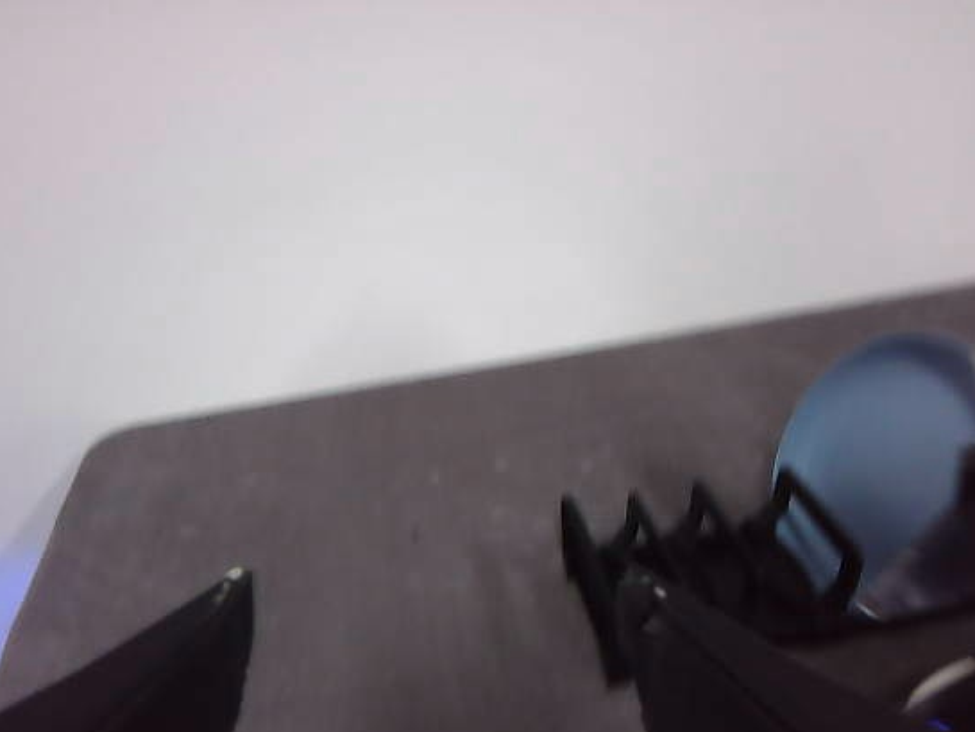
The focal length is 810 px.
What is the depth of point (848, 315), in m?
0.94
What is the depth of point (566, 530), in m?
0.64
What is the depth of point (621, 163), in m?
0.85
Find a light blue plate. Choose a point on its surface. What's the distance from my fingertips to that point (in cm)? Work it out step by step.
Where the fingertips would meet: at (436, 594), depth ≈ 13.3 cm
Light blue plate: at (875, 437), depth ≈ 60.0 cm
Ahead = object depth - fingertip depth = 60.0 - 13.3 = 46.7 cm
Right of the fingertips ≈ 32.2 cm
Down from the fingertips ≈ -2.2 cm
Total distance = √(ahead² + right² + down²) = √(46.7² + 32.2² + (-2.2)²) = 56.8 cm
